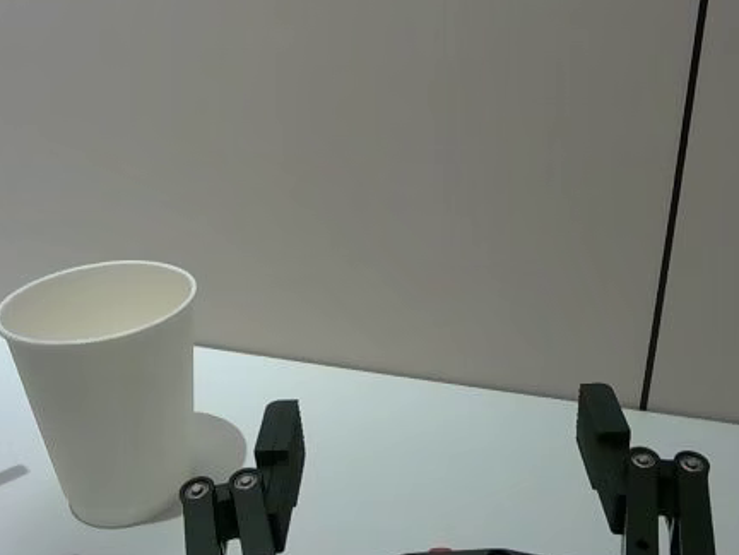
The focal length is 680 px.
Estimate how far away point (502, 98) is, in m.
0.382
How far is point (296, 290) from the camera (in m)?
0.463
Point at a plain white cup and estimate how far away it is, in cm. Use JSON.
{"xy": [122, 437], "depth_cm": 31.1}
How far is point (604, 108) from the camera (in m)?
0.370
